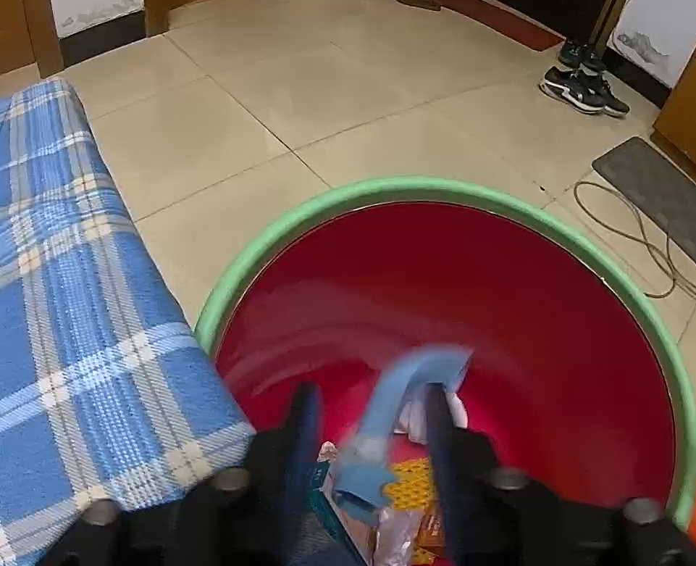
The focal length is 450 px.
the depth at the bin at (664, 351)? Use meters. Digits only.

0.186

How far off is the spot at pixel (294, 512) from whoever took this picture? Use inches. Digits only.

3.3

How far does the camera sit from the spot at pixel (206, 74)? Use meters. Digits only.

1.292

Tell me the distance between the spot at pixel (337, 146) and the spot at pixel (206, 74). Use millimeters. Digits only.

572

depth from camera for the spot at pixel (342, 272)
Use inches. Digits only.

10.2

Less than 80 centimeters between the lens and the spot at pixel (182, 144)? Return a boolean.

false

